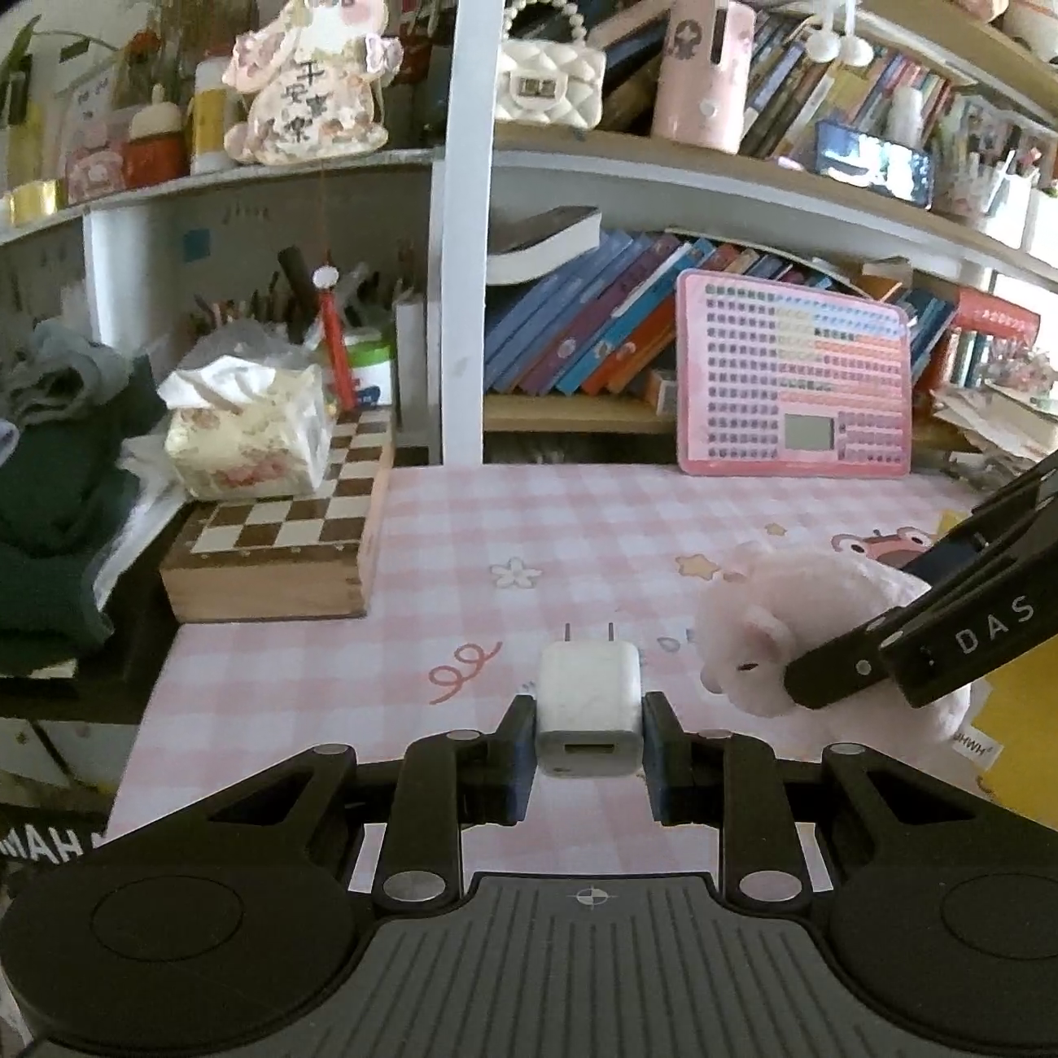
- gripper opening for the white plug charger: 0.024 m.
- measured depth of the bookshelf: 0.629 m.
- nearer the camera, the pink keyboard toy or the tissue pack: The tissue pack.
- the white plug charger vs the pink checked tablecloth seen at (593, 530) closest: The white plug charger.
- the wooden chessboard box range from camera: 0.359 m.
